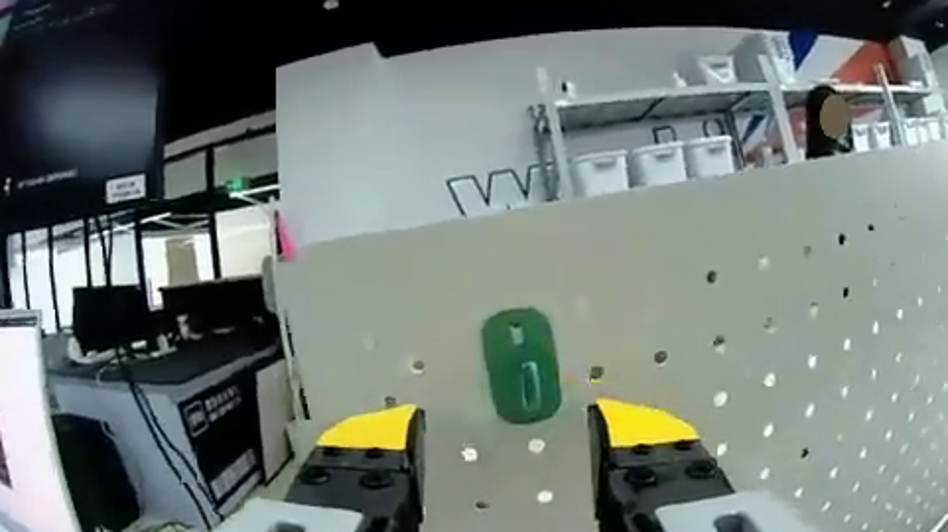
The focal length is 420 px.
A grasp on the small green hook requires a jaw opening of about 2.5 cm.
The image puts the white perforated mounting plate at a depth of 14.2 cm.
The straight-line distance between the white perforated mounting plate near (x=793, y=318) and the small green hook near (x=521, y=365) is 11.7 cm.
